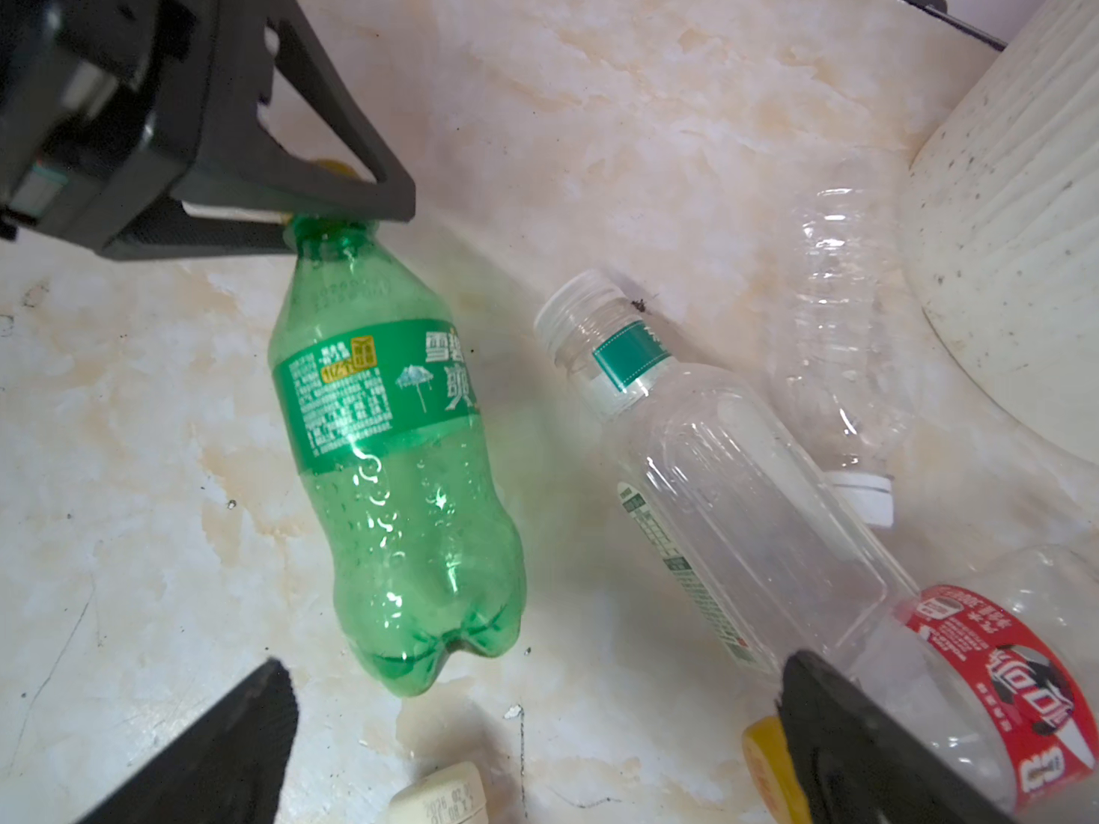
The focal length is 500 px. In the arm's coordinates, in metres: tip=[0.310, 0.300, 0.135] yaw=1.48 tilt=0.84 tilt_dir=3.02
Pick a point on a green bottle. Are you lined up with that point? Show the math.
Green bottle: at (397, 475)
Where the gripper would land if it went straight down: (520, 641)
Gap right in the image ≈ -0.034 m
Gap up in the image ≈ 0.044 m
Image right, in the arm's axes = (cos(yaw), sin(yaw)) = (cos(1.48), sin(1.48)) = (0.091, 0.996)
Image up, in the arm's axes = (-sin(yaw), cos(yaw)) = (-0.996, 0.091)
Move = gap right · image right + gap up · image up = -0.034 · (0.091, 0.996) + 0.044 · (-0.996, 0.091) = (-0.047, -0.030) m
Goal = tip + move = (0.310, 0.300) + (-0.047, -0.030) = (0.263, 0.270) m
Distance to move = √((-0.047)² + (-0.030)²) = 0.056 m
Lined up (within 0.02 m)? 0.056 ≥ 0.02, so no
